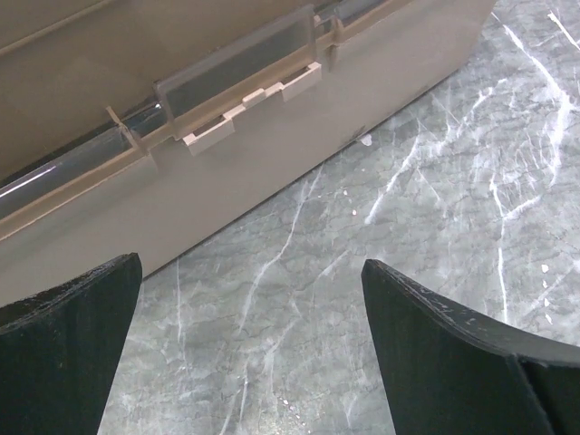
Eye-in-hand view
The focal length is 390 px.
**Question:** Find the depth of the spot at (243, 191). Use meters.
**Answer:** 0.231 meters, roughly.

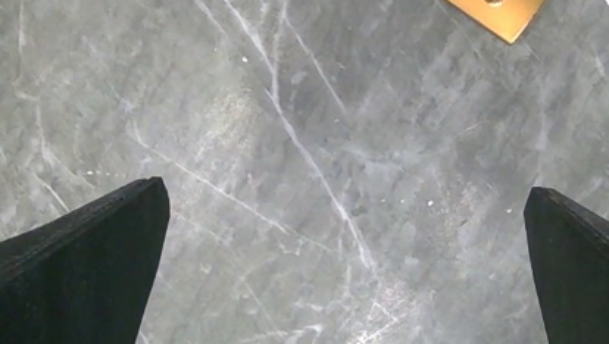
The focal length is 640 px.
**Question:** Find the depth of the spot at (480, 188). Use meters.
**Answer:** 0.344 meters, roughly.

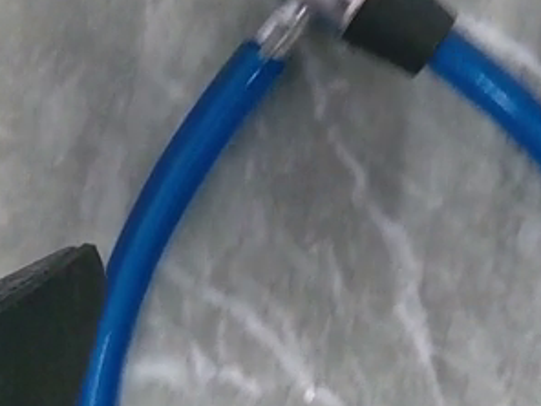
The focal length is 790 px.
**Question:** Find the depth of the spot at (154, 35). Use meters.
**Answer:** 0.214 meters, roughly.

